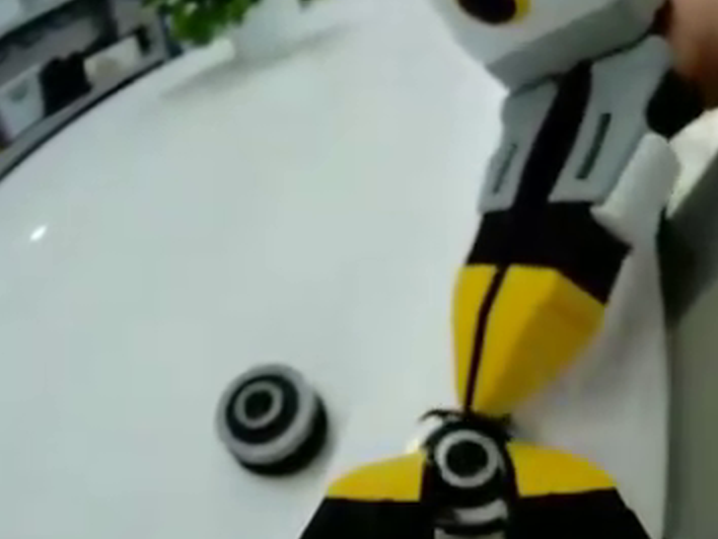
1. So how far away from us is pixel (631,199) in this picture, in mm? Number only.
98
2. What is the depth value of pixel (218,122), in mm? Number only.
488
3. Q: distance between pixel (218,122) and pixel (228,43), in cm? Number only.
75.5
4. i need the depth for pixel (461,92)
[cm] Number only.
38.3
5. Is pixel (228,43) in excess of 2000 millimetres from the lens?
no
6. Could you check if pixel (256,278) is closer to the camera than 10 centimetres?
no
